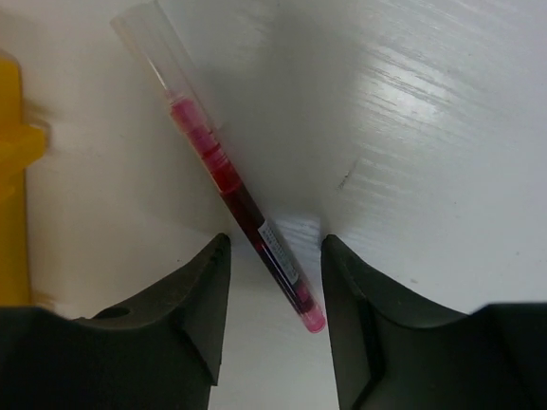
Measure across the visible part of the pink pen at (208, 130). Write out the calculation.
Real size: about 12.1 cm
Opposite edges: (131, 8), (308, 288)
Size in the image = sqrt((308 - 131)^2 + (288 - 8)^2) = 331 px
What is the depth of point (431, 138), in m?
0.128
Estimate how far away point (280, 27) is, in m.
0.114
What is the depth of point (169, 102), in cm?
12.5
